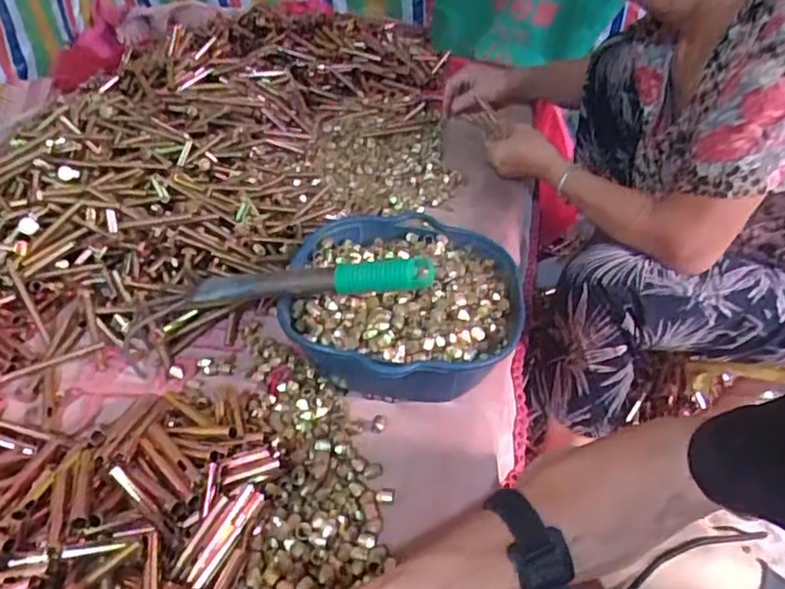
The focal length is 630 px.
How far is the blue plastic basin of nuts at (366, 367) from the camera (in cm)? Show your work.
Edges: (276, 307), (523, 307)
Real size ≈ 24.9 cm
Size in the image = 523 − 276 = 247 px
Distance from the camera = focal length × real size ÷ size in the image = 630 × 24.9 ÷ 247 = 63.5 cm
